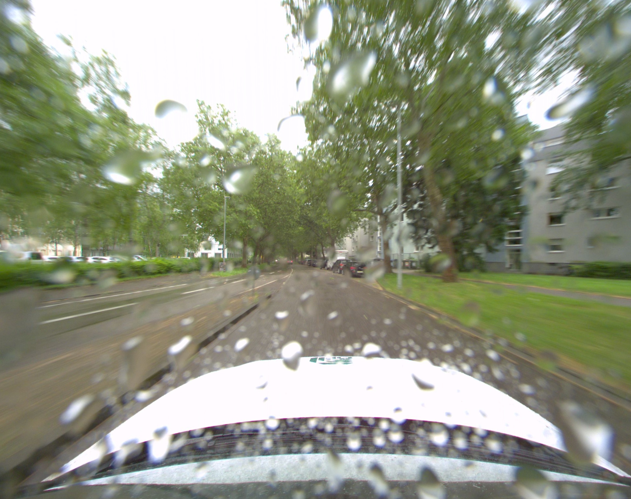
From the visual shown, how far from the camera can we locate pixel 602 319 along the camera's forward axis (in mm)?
4969

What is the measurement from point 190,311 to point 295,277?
48.9 feet

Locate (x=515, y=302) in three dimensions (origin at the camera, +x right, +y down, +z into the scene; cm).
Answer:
(570, 148, 712)

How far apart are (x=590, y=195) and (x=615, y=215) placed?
106 inches

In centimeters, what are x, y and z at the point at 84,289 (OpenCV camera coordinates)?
(-1208, 208, 1428)

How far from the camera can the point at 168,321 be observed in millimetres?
6051

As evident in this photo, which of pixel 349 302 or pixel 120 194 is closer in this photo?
pixel 349 302

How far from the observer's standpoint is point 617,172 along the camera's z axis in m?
23.3

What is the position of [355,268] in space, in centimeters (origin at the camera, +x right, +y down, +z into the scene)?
(355, 167, 2268)

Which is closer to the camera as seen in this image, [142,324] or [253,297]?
[142,324]

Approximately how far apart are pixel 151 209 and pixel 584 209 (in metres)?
46.0

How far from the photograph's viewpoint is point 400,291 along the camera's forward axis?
34.2 feet

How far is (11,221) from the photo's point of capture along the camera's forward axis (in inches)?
925

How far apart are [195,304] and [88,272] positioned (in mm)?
12221

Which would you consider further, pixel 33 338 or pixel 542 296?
pixel 542 296

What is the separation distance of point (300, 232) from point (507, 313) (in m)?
63.3

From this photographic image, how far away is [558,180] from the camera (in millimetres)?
22394

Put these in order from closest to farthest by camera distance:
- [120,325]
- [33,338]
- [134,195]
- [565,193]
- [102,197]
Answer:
[33,338] < [120,325] < [134,195] < [102,197] < [565,193]

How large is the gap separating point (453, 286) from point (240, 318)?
946cm

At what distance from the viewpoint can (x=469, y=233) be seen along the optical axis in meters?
20.8

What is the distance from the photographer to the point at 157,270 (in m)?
23.7

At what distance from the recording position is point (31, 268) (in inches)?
522

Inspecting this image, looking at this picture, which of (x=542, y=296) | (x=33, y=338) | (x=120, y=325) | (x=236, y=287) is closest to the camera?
(x=33, y=338)
